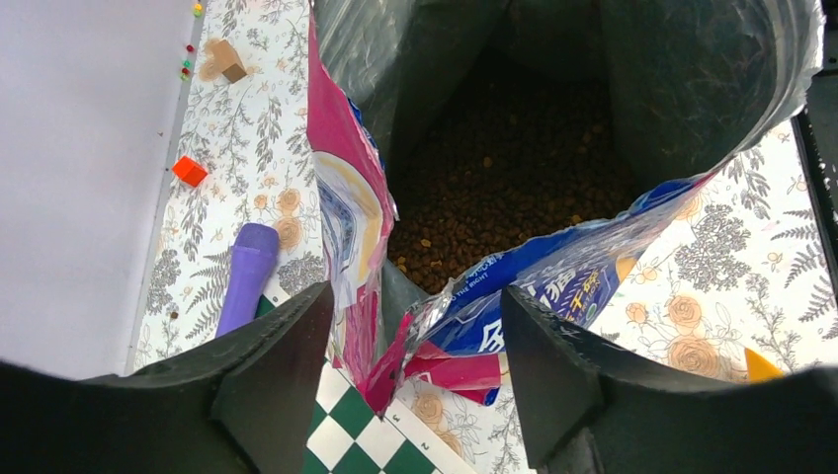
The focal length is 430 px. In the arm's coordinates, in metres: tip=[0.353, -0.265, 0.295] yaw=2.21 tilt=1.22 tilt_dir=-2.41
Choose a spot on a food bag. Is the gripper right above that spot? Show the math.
Food bag: at (670, 58)
Where the gripper would land: (492, 354)
Gap right in the picture ~ 0.106 m
Gap up in the picture ~ 0.102 m
Picture right, in the arm's axes = (cos(yaw), sin(yaw)) = (cos(2.21), sin(2.21)) = (-0.597, 0.803)
Picture up, in the arm's axes = (-sin(yaw), cos(yaw)) = (-0.803, -0.597)
Move = gap right * picture right + gap up * picture up = 0.106 * (-0.597, 0.803) + 0.102 * (-0.803, -0.597) = (-0.145, 0.024) m
Target = tip + move = (0.353, -0.265) + (-0.145, 0.024) = (0.208, -0.241) m
Length of the move = sqrt((-0.145)**2 + 0.024**2) = 0.147 m
Lined up (within 0.02 m)? 0.147 >= 0.02, so no
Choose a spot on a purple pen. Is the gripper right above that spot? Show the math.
Purple pen: at (254, 251)
Where the gripper would land: (492, 354)
Gap right in the picture ~ -0.239 m
Gap up in the picture ~ 0.106 m
Picture right, in the arm's axes = (cos(yaw), sin(yaw)) = (cos(2.21), sin(2.21)) = (-0.597, 0.803)
Picture up, in the arm's axes = (-sin(yaw), cos(yaw)) = (-0.803, -0.597)
Move = gap right * picture right + gap up * picture up = -0.239 * (-0.597, 0.803) + 0.106 * (-0.803, -0.597) = (0.058, -0.255) m
Target = tip + move = (0.353, -0.265) + (0.058, -0.255) = (0.411, -0.520) m
Length of the move = sqrt(0.058**2 + (-0.255)**2) = 0.262 m
Lined up (within 0.02 m)? 0.262 >= 0.02, so no
